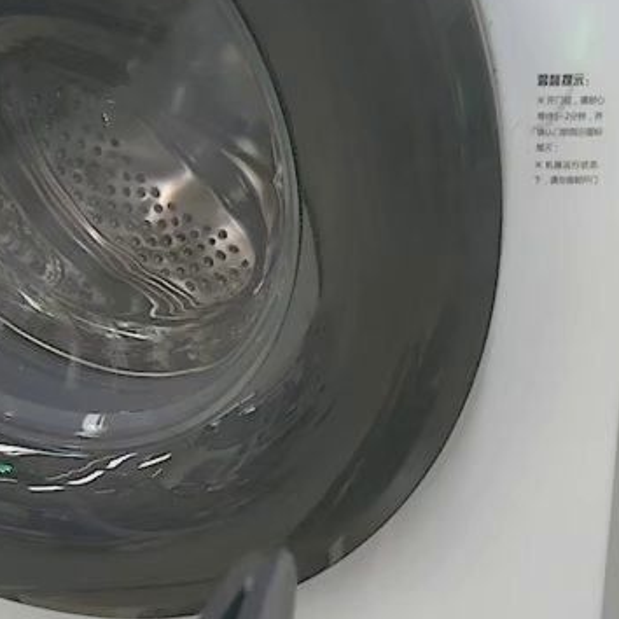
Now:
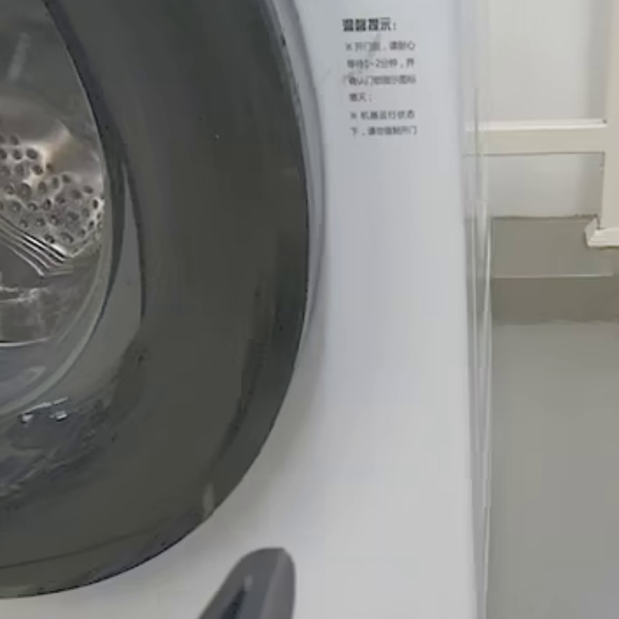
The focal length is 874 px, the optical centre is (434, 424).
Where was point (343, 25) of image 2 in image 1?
[537, 79]
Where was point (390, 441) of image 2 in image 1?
[535, 478]
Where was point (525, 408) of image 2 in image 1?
hidden
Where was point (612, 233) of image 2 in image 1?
out of view
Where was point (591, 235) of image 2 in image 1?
out of view
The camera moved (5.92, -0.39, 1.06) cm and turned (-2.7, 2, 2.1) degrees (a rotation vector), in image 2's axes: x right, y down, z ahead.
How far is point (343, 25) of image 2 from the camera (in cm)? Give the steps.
Match in image 1: (537, 79)
Lens distortion: small
Corrected for the turn = (537, 79) rotated by (2.7, -2, -2.1) degrees = (494, 29)
Shift in x = 494 - 343 = 151 px
Pixels from centre = 494 - 434 = 60 px
Depth = (focal length · move right - pixels from centre · move ahead) / shift = (874 · 5.92 - 60 · 1.06) / 151 = (5174.08 - 63.6) / 151 = 5110.48 / 151 = 33.8 cm
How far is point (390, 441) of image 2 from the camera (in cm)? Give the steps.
Match in image 1: (535, 478)
Lens distortion: small
Corrected for the turn = (535, 478) rotated by (2.7, -2, -2.1) degrees = (505, 433)
Shift in x = 505 - 390 = 115 px
Pixels from centre = 505 - 434 = 71 px
Depth = (focal length · move right - pixels from centre · move ahead) / shift = (874 · 5.92 - 71 · 1.06) / 115 = (5174.08 - 75.26) / 115 = 5098.82 / 115 = 44.3 cm
